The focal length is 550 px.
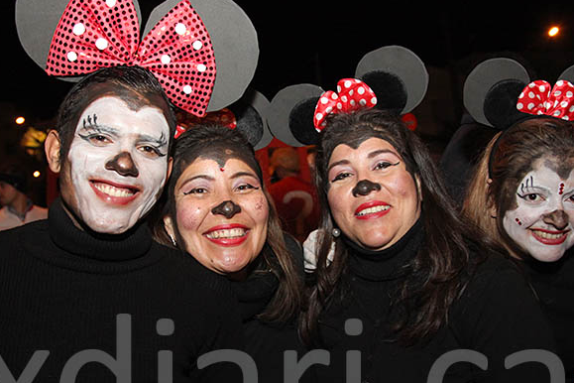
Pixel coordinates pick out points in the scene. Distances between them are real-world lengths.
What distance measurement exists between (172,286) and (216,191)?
581 millimetres

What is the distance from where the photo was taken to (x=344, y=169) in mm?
2050

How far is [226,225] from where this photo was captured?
2.09 meters

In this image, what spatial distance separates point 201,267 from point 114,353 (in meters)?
0.43

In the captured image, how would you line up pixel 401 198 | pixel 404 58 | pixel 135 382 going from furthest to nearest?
pixel 404 58, pixel 401 198, pixel 135 382

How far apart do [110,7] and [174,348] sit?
3.54 feet

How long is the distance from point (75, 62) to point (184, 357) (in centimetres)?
97

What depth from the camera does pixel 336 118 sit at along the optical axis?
2203 mm

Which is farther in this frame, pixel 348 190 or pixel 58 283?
pixel 348 190

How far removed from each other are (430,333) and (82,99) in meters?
1.32

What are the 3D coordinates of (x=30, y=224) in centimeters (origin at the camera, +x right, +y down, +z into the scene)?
(-79, 10, 165)

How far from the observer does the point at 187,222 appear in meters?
2.11

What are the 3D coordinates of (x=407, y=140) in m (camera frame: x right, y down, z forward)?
(0.45, -0.19, 2.11)

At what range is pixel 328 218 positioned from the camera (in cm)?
224

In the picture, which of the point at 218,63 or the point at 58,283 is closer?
the point at 58,283

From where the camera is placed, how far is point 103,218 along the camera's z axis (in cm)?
158

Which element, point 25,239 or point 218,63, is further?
point 218,63

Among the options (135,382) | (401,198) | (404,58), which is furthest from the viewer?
(404,58)

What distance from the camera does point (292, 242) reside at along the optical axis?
2508mm

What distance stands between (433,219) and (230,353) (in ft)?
2.79

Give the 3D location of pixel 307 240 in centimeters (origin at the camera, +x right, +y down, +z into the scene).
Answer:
(9, 23, 253)

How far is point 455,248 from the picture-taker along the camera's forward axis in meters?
1.89

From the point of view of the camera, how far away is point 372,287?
6.56 feet
